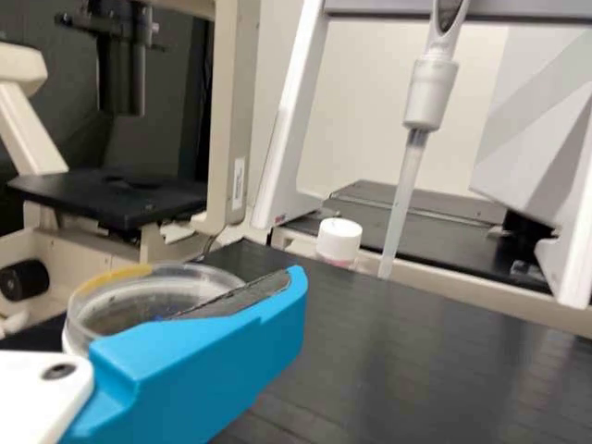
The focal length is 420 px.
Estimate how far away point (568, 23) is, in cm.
34.6
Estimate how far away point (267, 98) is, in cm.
125.3
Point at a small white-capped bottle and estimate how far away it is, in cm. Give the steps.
Pixel: (339, 240)
Edge pixels: (317, 236), (359, 246)
Span in the image = sqrt((359 - 317)**2 + (246 - 236)**2) = 43 px
True span ~ 3.9 cm
Depth = focal length * true span / span in the image = 420 * 3.9 / 43 = 38.1 cm
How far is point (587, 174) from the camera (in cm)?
31.9
